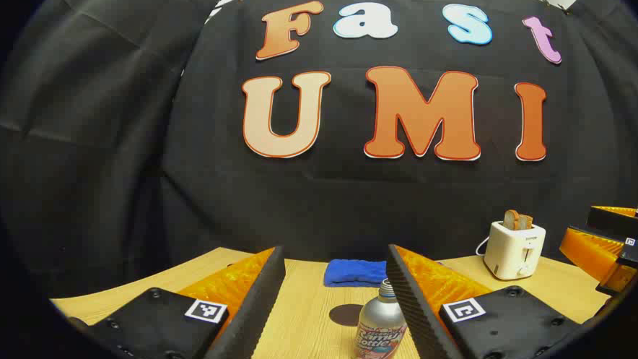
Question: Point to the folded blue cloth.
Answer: (354, 272)

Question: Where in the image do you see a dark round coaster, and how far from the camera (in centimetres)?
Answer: (345, 314), 45.1 cm

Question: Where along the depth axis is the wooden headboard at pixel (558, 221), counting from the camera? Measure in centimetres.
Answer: I don't see any wooden headboard in this image.

